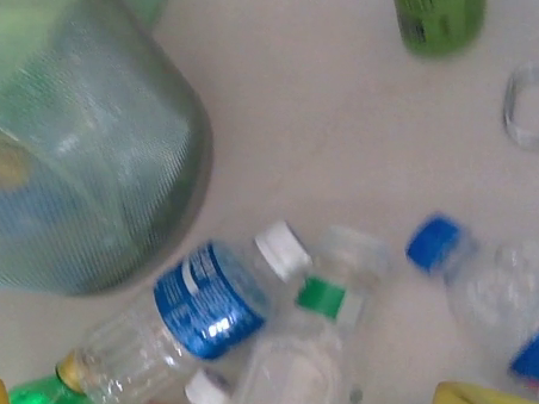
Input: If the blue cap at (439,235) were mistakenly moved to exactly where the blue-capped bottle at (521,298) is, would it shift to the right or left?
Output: right
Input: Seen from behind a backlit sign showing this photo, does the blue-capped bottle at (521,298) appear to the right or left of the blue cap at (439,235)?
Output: left
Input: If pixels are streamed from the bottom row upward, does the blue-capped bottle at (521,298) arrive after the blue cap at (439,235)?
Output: no
